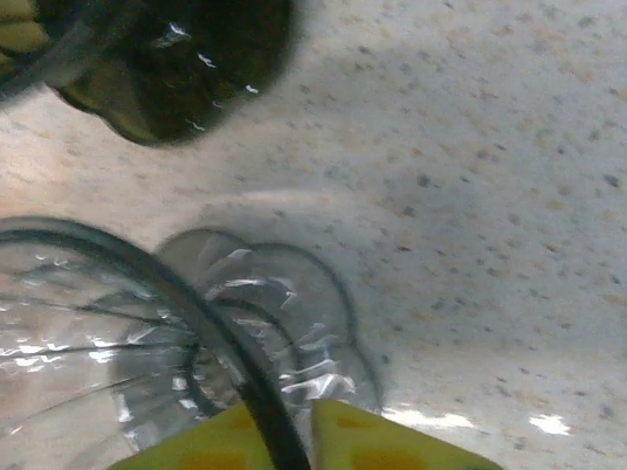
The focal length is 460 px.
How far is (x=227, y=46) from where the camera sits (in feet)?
0.48

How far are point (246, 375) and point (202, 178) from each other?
102mm

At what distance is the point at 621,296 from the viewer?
131 mm

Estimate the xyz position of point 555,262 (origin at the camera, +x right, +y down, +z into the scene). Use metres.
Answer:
(0.070, 0.008, 0.134)

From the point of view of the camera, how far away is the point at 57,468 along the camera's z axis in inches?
5.38

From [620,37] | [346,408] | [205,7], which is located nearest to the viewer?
[346,408]

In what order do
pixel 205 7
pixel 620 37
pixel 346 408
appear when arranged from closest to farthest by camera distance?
pixel 346 408, pixel 620 37, pixel 205 7

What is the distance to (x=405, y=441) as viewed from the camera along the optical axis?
0.07 m

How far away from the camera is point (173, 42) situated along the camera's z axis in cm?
15.1

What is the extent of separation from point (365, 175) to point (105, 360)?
10.0 cm

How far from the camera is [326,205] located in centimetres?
14.8

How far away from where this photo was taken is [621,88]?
0.419 ft

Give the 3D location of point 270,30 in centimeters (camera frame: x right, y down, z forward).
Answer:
(-1.3, -6.3, 14.3)

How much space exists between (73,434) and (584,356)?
15.7 cm

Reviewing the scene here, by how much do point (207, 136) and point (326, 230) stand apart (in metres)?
0.05

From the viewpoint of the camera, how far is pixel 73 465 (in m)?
0.14

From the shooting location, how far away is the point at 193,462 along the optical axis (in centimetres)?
6.6

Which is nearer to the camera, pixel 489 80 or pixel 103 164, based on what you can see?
pixel 489 80

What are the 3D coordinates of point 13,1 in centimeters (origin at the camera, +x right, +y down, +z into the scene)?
(-8.4, -6.5, 12.6)

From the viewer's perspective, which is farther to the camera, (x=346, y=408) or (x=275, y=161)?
(x=275, y=161)

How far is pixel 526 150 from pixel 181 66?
10.9cm

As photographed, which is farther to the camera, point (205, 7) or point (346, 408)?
point (205, 7)

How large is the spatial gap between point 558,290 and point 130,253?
0.386 feet
